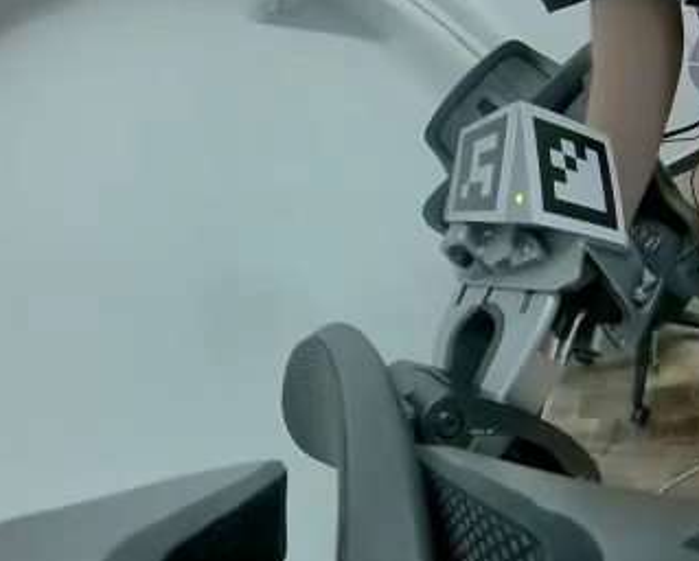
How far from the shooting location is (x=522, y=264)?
0.17 m

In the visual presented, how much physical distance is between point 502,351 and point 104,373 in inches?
33.39

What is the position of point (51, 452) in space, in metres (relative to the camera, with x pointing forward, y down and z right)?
(0.550, 0.394, -0.692)

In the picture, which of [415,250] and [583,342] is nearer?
[583,342]

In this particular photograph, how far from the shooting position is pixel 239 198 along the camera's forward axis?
0.94m

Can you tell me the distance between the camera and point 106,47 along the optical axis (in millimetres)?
888

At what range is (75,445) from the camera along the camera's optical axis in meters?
0.58

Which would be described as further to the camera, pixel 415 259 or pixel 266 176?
pixel 415 259

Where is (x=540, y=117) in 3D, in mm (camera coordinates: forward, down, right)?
(147, -84, 97)

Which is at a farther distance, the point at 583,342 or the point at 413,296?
the point at 413,296

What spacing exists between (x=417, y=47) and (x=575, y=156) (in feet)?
5.71

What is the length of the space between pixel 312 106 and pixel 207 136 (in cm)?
42.2

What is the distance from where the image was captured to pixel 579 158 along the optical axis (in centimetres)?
14.7

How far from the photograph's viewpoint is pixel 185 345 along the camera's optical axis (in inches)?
29.91

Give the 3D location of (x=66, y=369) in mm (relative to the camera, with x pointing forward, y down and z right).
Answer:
(623, 206, -671)

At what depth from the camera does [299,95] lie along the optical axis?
45.34 inches

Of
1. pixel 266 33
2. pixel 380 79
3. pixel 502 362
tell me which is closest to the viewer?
pixel 502 362

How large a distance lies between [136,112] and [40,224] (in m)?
0.45

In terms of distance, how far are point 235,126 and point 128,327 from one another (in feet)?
2.33

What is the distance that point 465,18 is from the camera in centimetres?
111.1

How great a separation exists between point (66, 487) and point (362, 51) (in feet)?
6.27

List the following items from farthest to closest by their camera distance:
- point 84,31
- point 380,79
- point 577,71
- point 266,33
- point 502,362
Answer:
point 380,79
point 266,33
point 84,31
point 577,71
point 502,362

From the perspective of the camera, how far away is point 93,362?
2.148 ft
